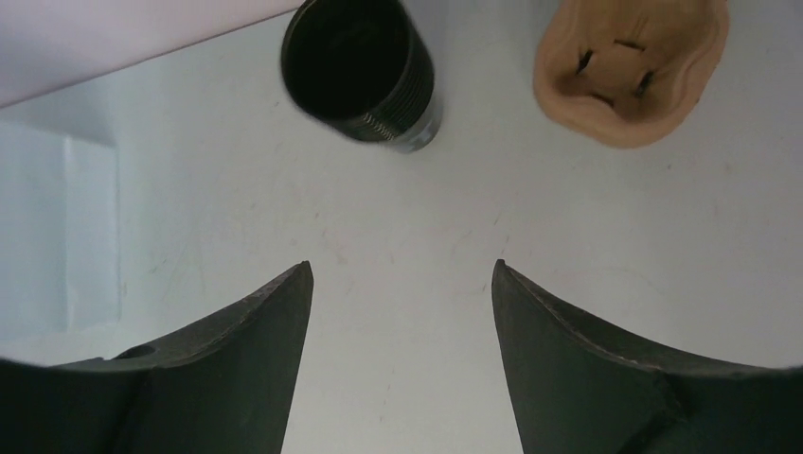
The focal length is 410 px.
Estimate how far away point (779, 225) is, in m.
0.298
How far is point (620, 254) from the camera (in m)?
0.327
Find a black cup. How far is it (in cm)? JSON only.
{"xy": [358, 71], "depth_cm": 27.8}
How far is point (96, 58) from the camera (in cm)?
47.3
